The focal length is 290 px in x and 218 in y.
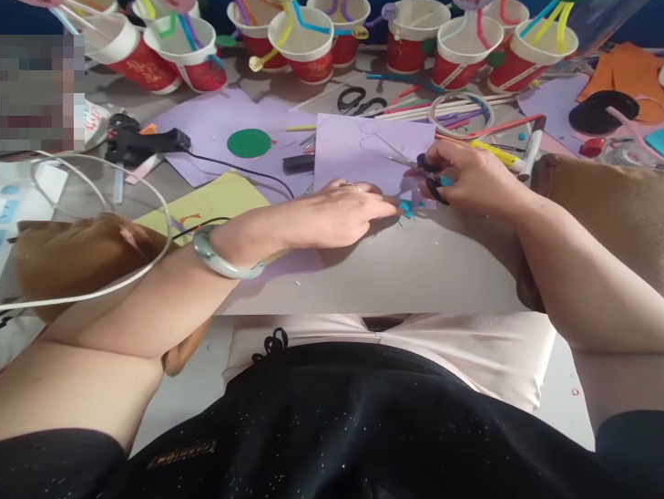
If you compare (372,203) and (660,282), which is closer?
(372,203)

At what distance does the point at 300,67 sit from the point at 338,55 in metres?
0.063

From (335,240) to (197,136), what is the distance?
0.273 meters

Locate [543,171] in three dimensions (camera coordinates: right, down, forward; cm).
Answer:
(25.3, -12.4, 32.2)

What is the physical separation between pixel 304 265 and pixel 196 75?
32.6cm

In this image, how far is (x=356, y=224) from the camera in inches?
9.66

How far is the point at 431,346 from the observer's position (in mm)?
448

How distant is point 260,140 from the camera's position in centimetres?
35.3

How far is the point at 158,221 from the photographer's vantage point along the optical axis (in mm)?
341

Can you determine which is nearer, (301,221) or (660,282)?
(301,221)

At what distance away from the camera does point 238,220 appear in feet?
0.760

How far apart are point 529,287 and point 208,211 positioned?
37.2 centimetres

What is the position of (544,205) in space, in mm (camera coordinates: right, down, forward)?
(192, -53, 247)

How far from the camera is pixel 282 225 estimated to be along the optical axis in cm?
22.2

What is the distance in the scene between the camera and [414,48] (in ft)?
1.029

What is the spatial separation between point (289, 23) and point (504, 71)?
28.1 cm

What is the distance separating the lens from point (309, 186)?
33.8 cm

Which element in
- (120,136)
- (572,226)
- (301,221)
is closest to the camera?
(301,221)

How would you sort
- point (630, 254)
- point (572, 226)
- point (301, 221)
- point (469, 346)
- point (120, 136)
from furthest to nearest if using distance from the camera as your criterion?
point (469, 346), point (120, 136), point (630, 254), point (572, 226), point (301, 221)

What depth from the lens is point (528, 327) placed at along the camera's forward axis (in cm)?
48.0

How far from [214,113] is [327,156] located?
0.579 feet

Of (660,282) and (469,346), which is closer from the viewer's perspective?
(660,282)

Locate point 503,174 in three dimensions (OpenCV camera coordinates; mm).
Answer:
(162, -94, 257)
